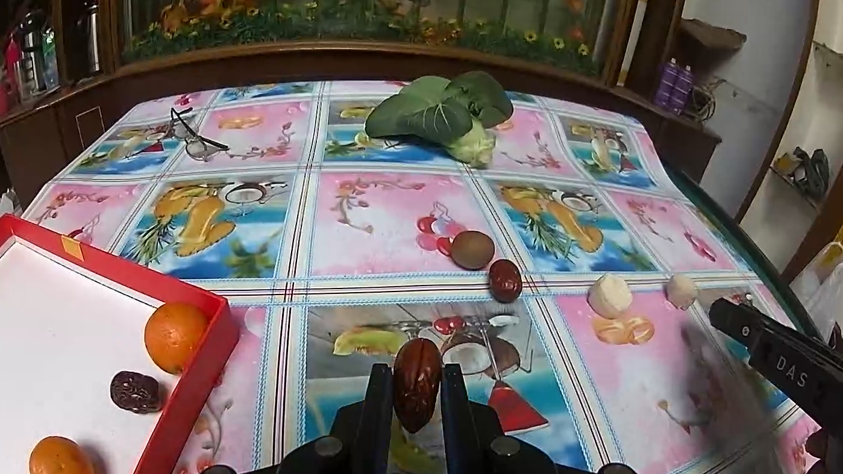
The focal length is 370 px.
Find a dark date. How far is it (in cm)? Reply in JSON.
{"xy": [418, 367], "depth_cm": 11.1}
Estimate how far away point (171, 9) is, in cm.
74.1
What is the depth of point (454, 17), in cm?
95.5
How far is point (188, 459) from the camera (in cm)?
11.6
